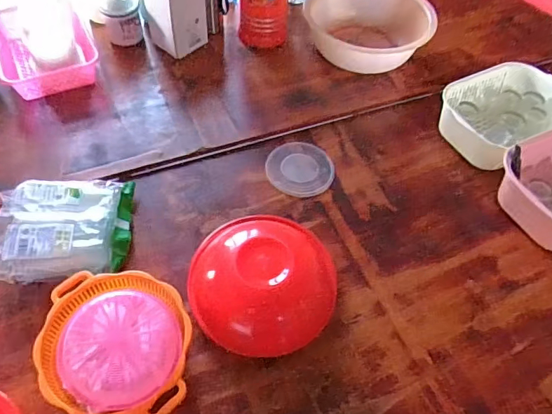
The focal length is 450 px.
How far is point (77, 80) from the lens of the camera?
3.387ft

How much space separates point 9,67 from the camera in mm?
1089

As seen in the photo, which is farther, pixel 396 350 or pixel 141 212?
pixel 141 212

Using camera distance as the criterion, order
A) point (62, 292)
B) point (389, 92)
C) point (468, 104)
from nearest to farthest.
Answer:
point (62, 292)
point (468, 104)
point (389, 92)

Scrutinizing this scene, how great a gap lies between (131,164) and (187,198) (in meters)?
0.14

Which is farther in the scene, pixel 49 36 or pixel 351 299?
pixel 49 36

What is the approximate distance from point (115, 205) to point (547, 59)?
125.7 cm

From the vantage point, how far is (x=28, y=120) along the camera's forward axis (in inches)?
38.93

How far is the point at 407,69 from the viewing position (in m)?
1.11

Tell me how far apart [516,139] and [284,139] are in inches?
18.85

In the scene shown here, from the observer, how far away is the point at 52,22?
1.06m

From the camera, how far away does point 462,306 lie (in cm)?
78.6

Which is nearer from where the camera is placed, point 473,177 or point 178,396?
point 178,396

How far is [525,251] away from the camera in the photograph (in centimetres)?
82.7

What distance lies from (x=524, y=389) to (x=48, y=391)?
708 millimetres

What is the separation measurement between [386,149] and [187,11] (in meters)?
0.57

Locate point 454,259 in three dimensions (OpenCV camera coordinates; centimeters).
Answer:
(33.2, 9.9, 84.0)

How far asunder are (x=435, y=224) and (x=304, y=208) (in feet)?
0.89

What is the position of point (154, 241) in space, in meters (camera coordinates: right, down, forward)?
(-0.228, 0.064, 0.834)

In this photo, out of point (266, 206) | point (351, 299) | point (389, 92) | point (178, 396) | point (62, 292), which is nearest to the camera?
point (178, 396)

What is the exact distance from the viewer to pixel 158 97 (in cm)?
104.7

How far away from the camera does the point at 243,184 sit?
930 mm

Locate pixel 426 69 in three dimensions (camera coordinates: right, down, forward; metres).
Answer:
(0.366, -0.334, 1.092)
